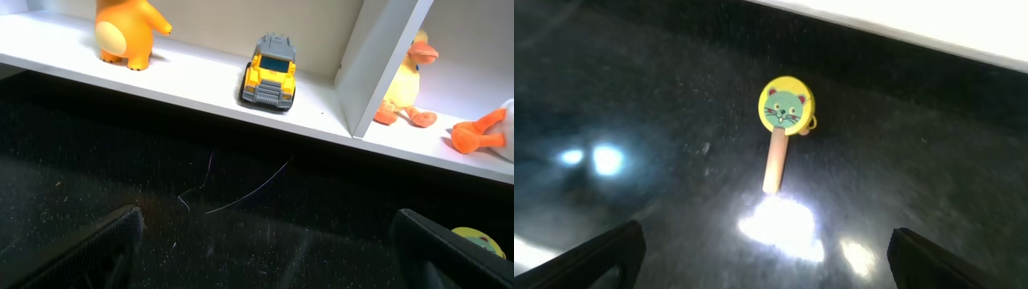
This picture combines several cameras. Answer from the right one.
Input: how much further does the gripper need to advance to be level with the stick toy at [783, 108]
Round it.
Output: around 13 cm
